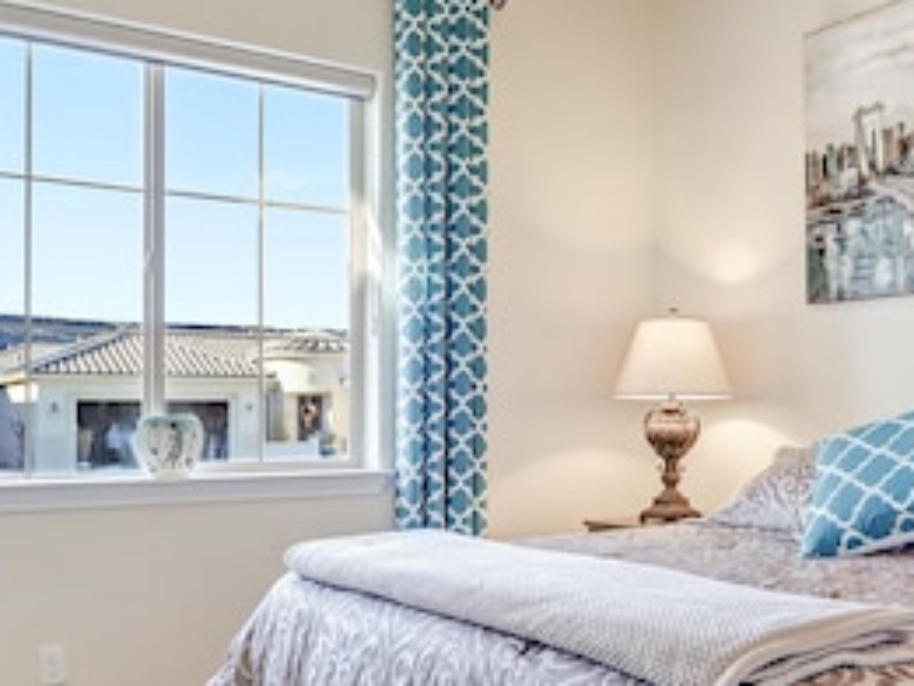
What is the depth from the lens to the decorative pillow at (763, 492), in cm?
303.1
